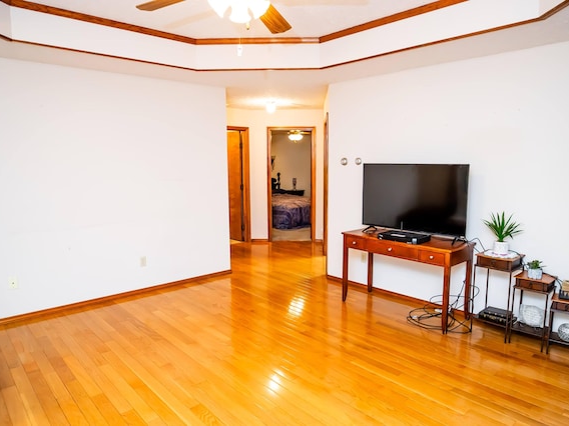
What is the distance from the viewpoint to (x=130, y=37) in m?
3.59

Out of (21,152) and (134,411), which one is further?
(21,152)

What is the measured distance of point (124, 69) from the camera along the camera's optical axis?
4006mm

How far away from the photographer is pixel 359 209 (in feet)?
14.9

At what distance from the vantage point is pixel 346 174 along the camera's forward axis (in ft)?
15.3

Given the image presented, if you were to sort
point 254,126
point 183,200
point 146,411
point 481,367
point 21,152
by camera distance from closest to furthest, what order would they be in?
1. point 146,411
2. point 481,367
3. point 21,152
4. point 183,200
5. point 254,126

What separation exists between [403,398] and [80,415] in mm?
1939

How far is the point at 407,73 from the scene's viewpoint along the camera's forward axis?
3947 mm

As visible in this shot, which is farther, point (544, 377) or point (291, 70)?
point (291, 70)

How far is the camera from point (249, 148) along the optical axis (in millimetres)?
7170

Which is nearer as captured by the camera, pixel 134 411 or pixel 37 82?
pixel 134 411

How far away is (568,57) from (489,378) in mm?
2498

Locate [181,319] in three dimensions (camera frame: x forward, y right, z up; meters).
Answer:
(3.71, -0.97, -1.01)

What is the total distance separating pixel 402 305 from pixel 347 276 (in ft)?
2.10

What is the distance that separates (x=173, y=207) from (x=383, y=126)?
2.60 metres

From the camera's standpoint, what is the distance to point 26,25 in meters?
3.10

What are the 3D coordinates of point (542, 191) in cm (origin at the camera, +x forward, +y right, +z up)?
(315, 214, 18)

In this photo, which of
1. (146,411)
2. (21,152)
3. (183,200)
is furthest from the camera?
(183,200)

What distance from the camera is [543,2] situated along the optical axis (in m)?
2.45

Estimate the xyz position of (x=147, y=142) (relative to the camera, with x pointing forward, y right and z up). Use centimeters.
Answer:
(442, -154, 80)

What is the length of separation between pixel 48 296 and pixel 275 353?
2.43 metres

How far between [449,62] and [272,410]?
3.33 meters

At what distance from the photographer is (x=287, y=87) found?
16.2 feet
